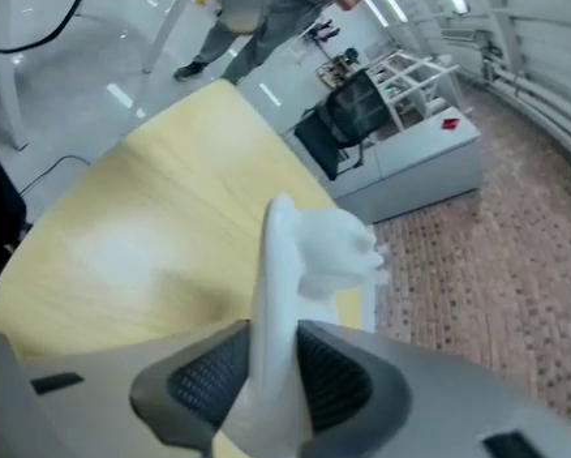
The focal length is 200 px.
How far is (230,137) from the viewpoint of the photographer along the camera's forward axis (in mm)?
303

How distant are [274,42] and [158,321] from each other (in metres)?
1.570

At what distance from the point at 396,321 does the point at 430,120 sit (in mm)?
1626

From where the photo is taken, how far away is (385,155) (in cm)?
153.6

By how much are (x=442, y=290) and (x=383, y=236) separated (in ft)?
2.414

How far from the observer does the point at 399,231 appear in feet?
5.519

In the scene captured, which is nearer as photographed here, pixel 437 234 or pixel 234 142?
pixel 234 142

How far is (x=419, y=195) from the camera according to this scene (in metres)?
1.494

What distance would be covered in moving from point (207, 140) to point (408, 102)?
139.04 inches

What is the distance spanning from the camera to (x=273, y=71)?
83.82 inches

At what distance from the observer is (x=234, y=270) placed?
0.246 meters

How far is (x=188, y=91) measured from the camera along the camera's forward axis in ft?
3.453

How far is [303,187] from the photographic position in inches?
17.04

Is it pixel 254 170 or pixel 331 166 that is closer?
pixel 254 170

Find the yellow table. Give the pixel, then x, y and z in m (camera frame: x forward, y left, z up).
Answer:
[158,226], at (0.189, 0.138, 0.002)

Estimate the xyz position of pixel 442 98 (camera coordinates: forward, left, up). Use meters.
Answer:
(1.714, -1.892, 1.529)

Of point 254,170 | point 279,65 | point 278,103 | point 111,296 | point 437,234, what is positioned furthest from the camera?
point 279,65

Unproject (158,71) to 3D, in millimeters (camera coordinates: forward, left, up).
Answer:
(898, 806, 1011)
